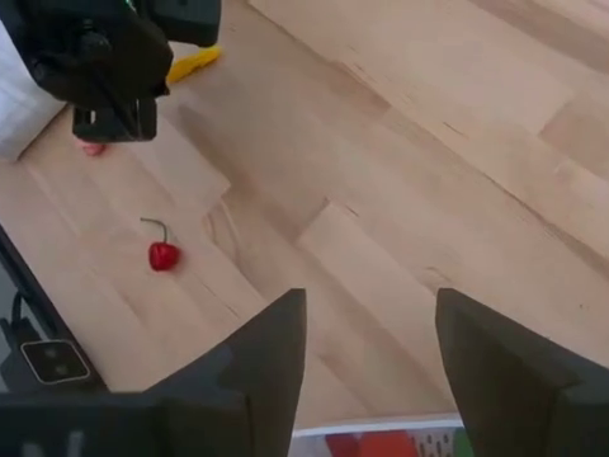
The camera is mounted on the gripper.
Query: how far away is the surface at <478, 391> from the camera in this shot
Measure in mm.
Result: 79 millimeters.
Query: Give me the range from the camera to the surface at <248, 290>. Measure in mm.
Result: 339 millimeters.
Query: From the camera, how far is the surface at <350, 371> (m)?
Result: 0.298 meters.
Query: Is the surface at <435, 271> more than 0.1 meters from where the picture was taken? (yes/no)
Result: Yes.
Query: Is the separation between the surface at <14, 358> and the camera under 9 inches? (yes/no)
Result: No.
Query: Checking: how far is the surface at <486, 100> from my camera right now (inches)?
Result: 12.4 inches.
